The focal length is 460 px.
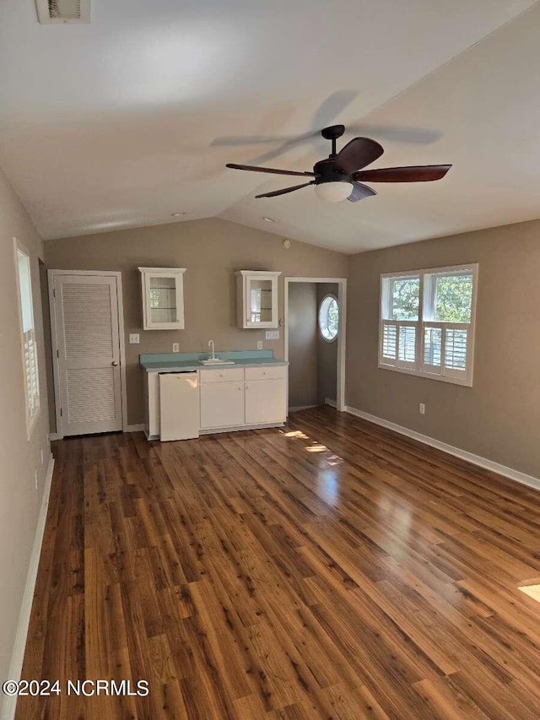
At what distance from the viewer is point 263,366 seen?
19.6ft

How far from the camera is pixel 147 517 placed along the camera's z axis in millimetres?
3559

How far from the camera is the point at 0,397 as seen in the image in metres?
2.15

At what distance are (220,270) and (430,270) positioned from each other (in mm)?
2710

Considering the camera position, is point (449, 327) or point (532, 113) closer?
point (532, 113)

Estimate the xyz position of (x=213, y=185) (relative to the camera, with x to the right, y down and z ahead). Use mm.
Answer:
(-503, -1542, 4062)

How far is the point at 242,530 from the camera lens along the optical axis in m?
3.36

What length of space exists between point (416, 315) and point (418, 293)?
0.86ft

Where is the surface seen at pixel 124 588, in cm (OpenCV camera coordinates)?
(-84, 132, 266)

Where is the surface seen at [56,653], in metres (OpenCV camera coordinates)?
(-1.01, 1.38, 2.17)

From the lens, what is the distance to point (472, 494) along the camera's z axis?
397 cm

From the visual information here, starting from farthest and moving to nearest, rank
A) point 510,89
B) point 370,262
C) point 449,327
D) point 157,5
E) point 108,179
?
point 370,262
point 449,327
point 108,179
point 510,89
point 157,5

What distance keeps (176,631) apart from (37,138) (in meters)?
2.51

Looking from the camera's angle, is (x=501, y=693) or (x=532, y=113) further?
(x=532, y=113)

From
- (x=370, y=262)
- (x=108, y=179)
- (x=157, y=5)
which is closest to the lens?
(x=157, y=5)

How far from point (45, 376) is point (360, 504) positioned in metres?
3.42

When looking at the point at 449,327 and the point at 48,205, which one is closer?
the point at 48,205

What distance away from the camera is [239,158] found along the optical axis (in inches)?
132

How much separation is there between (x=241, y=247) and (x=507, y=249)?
11.0ft

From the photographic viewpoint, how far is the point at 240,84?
2.05 m

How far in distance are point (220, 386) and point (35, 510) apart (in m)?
2.86

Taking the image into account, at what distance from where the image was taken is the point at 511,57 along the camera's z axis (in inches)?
80.7

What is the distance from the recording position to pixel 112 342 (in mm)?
5746
